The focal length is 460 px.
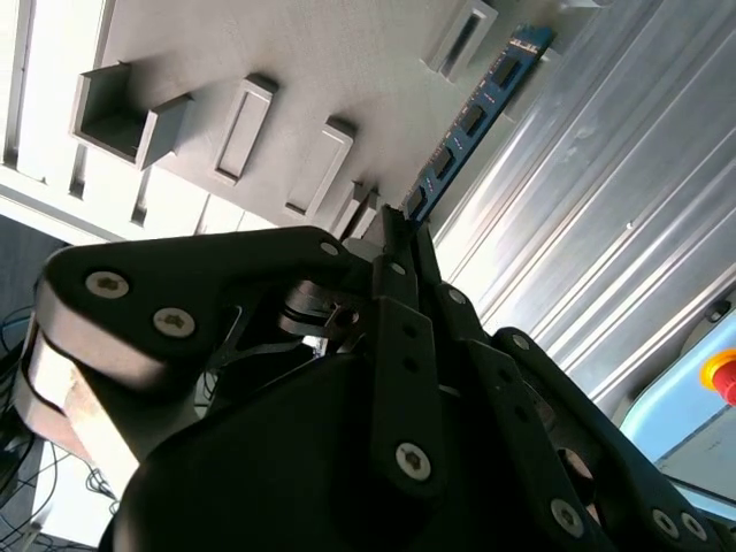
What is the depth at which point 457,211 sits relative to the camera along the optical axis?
279 mm

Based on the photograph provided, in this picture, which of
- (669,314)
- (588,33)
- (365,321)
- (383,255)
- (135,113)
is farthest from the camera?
(669,314)

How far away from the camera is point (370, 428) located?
0.227 feet

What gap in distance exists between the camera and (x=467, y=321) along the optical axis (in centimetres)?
12.2

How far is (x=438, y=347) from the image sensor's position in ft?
0.37

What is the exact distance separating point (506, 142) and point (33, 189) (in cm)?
29.1

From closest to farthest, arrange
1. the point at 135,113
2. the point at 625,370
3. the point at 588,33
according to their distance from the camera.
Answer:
1. the point at 588,33
2. the point at 135,113
3. the point at 625,370

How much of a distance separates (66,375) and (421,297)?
0.288ft

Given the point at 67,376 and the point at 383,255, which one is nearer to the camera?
the point at 67,376

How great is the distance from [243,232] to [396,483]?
2.65 inches

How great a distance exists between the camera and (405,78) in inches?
9.32

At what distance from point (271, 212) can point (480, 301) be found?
0.14 metres

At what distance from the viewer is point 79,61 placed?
0.24 m

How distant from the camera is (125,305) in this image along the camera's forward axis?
0.244ft

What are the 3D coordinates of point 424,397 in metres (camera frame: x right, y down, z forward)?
(0.010, 0.022, 0.080)

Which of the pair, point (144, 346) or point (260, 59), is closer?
point (144, 346)

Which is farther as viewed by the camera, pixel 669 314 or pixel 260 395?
pixel 669 314

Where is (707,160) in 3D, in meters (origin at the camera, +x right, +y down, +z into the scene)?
(0.195, -0.064, 0.258)

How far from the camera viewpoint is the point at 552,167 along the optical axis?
0.863ft

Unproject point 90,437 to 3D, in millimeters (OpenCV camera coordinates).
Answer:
(-46, 27, 75)

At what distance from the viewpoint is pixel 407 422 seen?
73 mm

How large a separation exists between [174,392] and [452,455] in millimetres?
49

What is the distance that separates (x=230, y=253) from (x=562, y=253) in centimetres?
24.8
